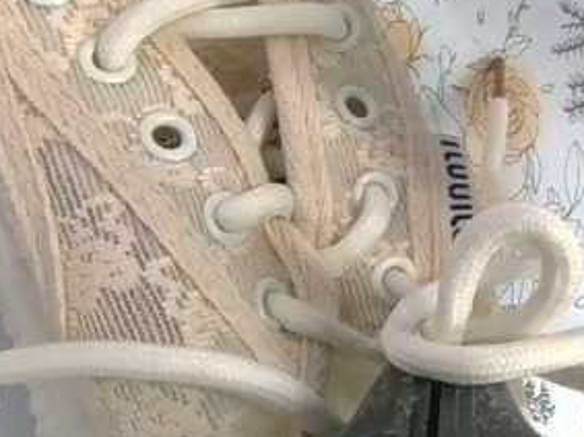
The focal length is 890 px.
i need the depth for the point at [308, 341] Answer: It's 0.139m away.
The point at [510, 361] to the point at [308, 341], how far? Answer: Approximately 0.036m.
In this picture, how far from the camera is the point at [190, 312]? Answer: That's 0.133m.
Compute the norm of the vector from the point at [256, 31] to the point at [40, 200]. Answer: My estimate is 0.046m.
